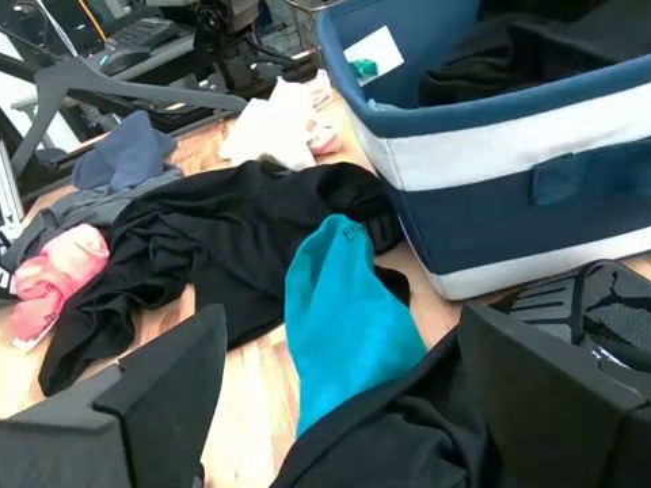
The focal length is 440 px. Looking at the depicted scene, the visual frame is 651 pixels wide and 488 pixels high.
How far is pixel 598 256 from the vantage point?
0.777 ft

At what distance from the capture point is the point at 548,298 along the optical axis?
0.619ft

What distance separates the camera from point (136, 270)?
14.67 inches

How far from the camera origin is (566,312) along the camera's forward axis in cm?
17.8

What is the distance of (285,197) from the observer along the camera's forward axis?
334 mm

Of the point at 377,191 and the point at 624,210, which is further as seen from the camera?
the point at 377,191

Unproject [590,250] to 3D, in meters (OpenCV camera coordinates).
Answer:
(0.137, 0.003, 0.231)

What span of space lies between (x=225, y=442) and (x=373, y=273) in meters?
0.12

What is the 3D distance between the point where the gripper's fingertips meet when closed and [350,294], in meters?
0.13

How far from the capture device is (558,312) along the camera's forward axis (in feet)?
0.59

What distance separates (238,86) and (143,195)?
0.34m

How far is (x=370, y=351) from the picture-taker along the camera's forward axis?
211 millimetres

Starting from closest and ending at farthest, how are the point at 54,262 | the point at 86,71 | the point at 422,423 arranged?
the point at 422,423, the point at 54,262, the point at 86,71

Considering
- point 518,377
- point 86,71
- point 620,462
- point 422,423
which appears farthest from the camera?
point 86,71

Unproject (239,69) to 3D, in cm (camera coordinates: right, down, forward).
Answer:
(-13.2, -26.7, 66.7)

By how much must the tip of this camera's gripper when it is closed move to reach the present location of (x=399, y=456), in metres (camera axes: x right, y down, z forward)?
(0.020, 0.056, 0.044)

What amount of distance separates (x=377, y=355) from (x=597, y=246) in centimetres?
12.8

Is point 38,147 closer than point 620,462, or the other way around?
point 620,462

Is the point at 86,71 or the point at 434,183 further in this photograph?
the point at 86,71

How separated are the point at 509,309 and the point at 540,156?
0.07 metres

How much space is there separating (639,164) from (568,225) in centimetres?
4.0

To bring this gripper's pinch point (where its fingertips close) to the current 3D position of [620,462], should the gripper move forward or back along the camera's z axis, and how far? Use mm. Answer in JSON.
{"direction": "back", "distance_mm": 48}

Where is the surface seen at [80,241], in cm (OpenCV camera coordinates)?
(-22.7, -0.2, 39.5)

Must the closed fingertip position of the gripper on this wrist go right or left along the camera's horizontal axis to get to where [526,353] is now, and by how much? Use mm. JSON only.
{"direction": "right", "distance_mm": 30}

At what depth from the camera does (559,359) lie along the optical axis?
0.07m

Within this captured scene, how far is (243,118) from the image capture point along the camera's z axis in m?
0.54

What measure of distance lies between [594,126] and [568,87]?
2.5 centimetres
